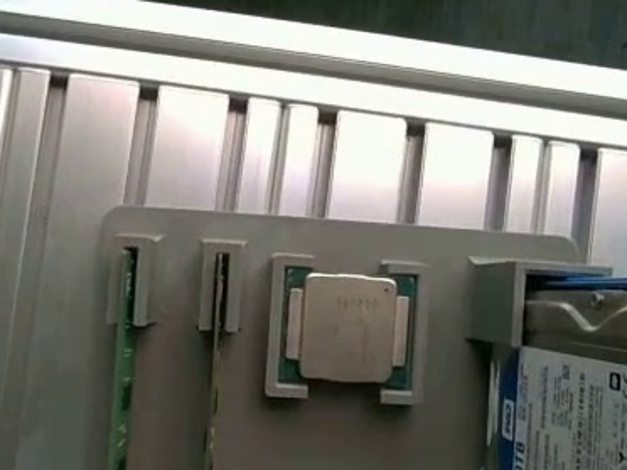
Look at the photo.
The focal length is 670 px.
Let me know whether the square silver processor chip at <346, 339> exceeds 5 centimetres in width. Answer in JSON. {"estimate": false}
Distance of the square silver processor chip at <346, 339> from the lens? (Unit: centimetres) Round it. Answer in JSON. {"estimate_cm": 27}
